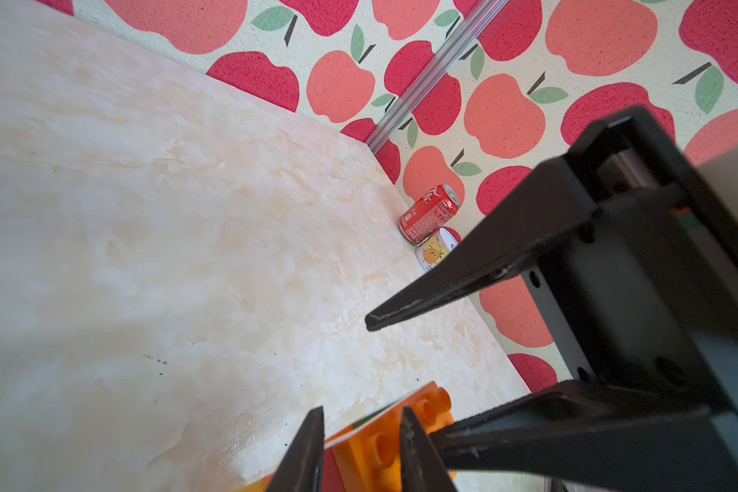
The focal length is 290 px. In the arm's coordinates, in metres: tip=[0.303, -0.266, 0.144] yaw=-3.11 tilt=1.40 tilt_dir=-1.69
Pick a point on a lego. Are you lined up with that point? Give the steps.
Lego: at (376, 455)
Going straight down, the gripper lands at: (361, 419)
Error right in the image ≈ 0.003 m
Error up in the image ≈ -0.009 m
Image right, in the arm's axes = (cos(yaw), sin(yaw)) = (cos(-3.11), sin(-3.11)) = (-1.000, -0.032)
Image up, in the arm's axes = (-sin(yaw), cos(yaw)) = (0.032, -1.000)
Move = error right × image right + error up × image up = 0.003 × (-1.000, -0.032) + (-0.009) × (0.032, -1.000) = (-0.003, 0.009) m
Target = tip + move = (0.303, -0.266) + (-0.003, 0.009) = (0.300, -0.257) m
Length of the move = √((-0.003)² + 0.009²) = 0.009 m
Lined up (within 0.02 m)? 0.009 < 0.02, so yes
